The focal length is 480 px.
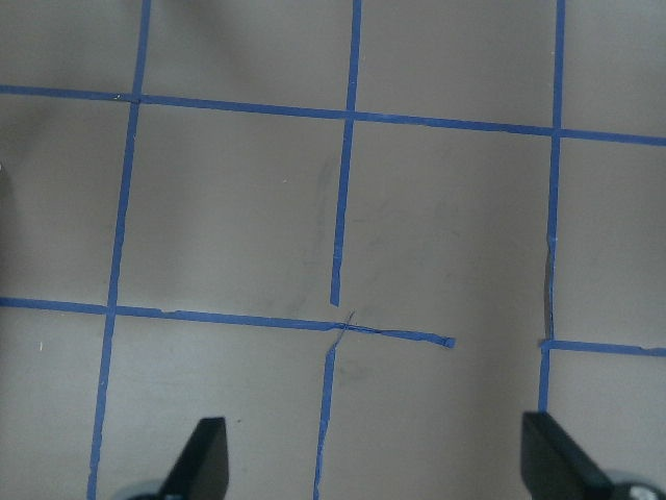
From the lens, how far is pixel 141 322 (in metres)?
0.532

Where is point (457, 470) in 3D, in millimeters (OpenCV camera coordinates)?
(134, 238, 526)

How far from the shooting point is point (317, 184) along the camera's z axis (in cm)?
54.2

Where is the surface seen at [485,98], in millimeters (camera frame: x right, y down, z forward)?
(172, -175, 550)

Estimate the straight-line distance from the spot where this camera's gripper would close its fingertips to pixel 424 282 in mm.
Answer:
388

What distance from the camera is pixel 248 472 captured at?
0.524 m

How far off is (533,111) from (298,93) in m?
0.268

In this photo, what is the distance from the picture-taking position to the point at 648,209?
1.788 ft

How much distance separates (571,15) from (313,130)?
0.328m

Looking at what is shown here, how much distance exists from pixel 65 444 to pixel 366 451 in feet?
1.078

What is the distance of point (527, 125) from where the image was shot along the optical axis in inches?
21.61

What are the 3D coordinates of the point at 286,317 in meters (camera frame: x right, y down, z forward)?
(-0.053, 0.072, 0.534)

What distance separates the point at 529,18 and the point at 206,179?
1.356 ft

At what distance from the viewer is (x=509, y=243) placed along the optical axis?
54.1 cm

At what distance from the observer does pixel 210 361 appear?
53.0 cm

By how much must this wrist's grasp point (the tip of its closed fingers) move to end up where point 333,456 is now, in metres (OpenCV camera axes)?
(-0.013, 0.165, 0.365)

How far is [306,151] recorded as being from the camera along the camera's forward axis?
54.4 centimetres

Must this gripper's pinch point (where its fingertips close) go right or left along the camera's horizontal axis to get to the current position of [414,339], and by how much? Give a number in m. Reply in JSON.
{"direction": "right", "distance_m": 0.077}

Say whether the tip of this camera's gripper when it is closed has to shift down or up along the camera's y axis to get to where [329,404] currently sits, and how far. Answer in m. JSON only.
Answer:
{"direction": "down", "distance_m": 0.109}

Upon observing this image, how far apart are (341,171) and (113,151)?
10.11 inches

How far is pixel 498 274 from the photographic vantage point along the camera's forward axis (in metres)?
0.539

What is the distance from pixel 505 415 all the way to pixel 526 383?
4.1cm
